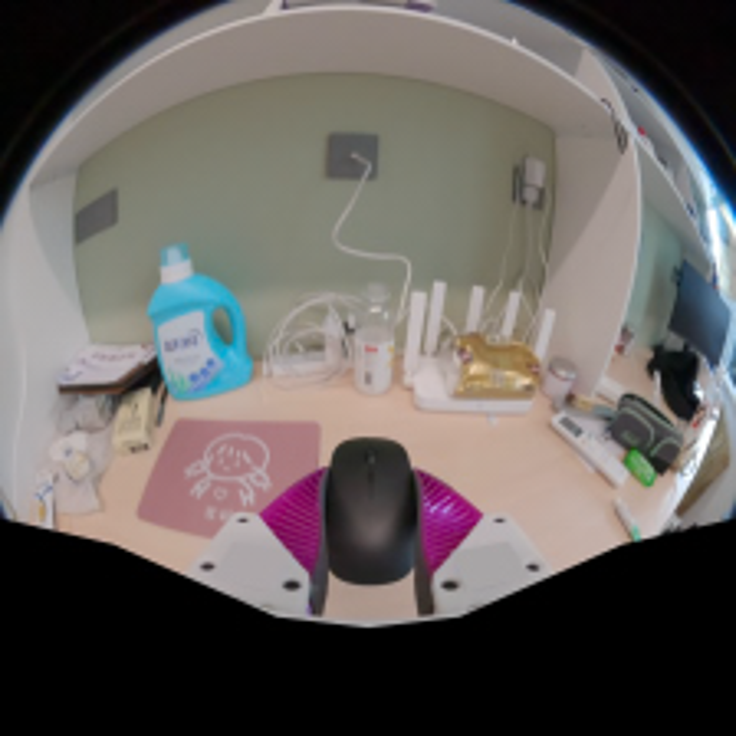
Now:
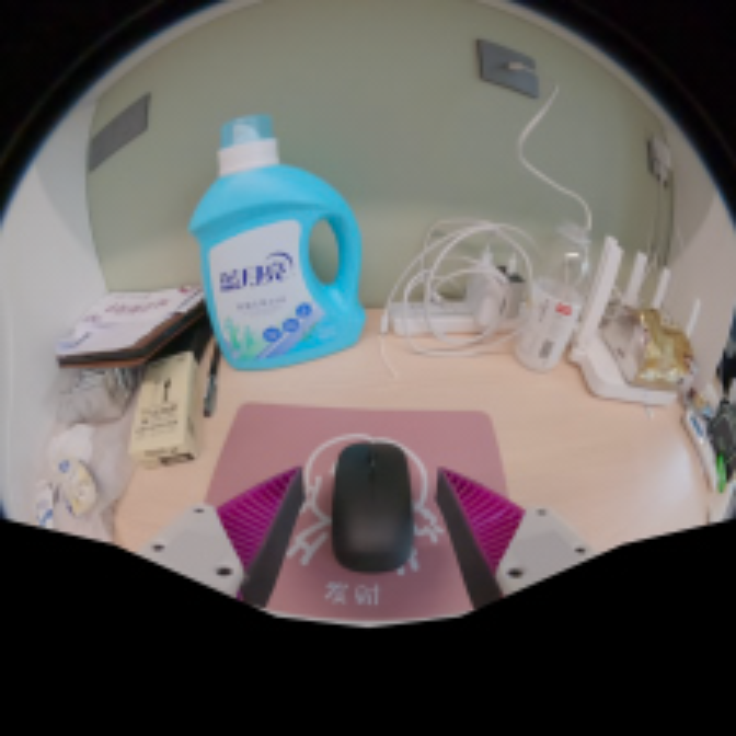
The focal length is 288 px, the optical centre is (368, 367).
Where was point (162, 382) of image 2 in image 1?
[133, 405]
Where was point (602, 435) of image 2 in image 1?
[418, 437]
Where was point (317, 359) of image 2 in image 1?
[223, 393]
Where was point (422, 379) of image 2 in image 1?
[282, 403]
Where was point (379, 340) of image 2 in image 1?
[262, 380]
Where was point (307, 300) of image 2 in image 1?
[211, 357]
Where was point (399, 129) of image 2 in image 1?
[268, 235]
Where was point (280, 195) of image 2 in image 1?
[192, 297]
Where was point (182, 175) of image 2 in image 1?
[141, 266]
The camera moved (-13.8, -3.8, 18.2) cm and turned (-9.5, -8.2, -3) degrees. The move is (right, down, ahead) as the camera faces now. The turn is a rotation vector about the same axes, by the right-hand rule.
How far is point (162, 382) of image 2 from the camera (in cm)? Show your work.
Same point in image 1: (133, 405)
Lens distortion: too large to triangulate
Estimated depth ≈ 26.6 cm
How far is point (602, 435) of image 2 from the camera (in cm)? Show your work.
Same point in image 1: (418, 437)
Lens distortion: too large to triangulate
Estimated depth ≈ 23.9 cm
